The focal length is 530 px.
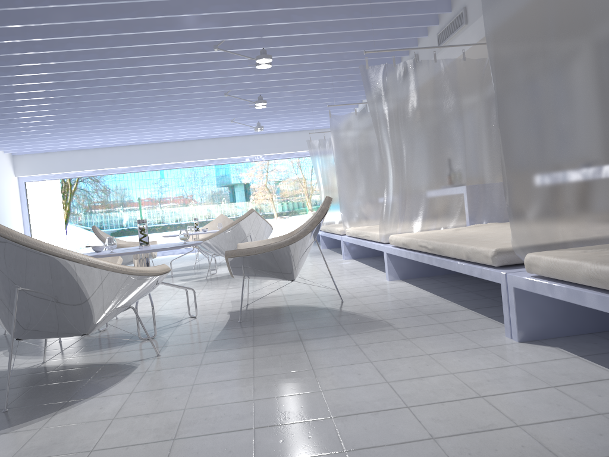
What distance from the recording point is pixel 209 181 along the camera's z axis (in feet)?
43.6

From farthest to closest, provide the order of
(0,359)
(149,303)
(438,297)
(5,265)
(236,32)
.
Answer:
(236,32) > (149,303) > (438,297) > (0,359) > (5,265)

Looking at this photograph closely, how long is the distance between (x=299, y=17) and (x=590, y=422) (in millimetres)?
4416

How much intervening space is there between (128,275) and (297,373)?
86 centimetres

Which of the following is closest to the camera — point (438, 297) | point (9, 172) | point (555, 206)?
point (555, 206)

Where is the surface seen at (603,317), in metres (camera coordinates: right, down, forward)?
(1.34, 0.40, 2.35)

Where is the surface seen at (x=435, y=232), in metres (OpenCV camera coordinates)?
(0.98, 0.03, 3.95)

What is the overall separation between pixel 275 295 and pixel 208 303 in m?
0.55

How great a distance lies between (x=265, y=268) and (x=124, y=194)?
1062 centimetres

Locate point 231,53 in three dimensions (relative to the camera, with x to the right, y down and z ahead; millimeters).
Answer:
(-754, -1813, 5459)

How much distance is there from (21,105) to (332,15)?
458 cm

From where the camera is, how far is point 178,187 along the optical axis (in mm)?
13205

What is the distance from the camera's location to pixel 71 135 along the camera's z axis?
9847 mm

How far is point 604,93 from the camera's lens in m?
2.40

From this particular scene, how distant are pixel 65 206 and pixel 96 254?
10.8 m

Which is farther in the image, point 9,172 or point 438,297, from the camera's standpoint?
point 9,172

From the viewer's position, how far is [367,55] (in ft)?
21.2

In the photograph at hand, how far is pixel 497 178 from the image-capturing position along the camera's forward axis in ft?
15.3

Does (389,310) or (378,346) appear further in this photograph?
(389,310)

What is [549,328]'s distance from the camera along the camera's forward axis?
7.64ft

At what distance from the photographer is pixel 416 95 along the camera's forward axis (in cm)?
452

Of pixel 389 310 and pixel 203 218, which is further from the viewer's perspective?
pixel 203 218

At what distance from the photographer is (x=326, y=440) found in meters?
1.53
